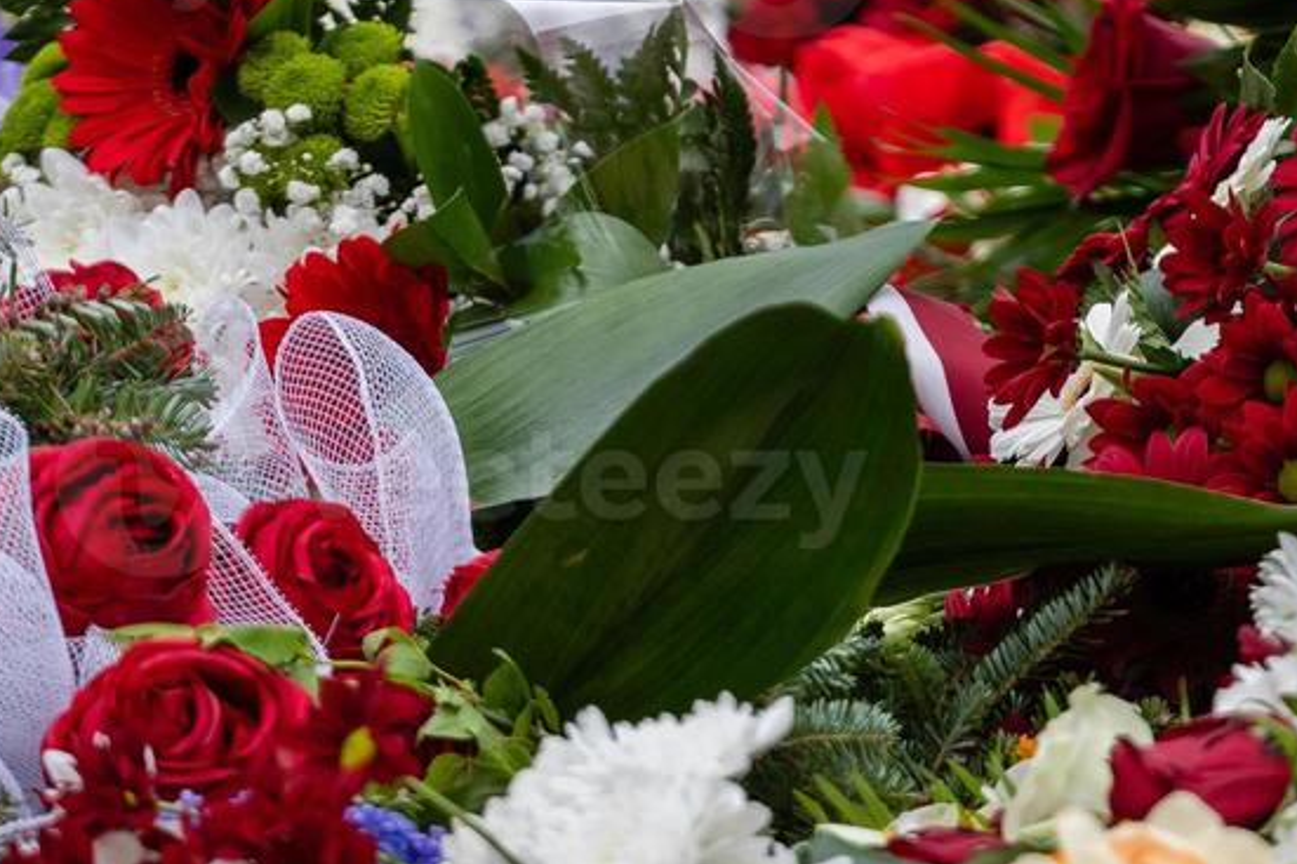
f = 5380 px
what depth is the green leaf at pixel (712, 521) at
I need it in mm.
1358 millimeters
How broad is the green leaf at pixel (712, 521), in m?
0.078 meters
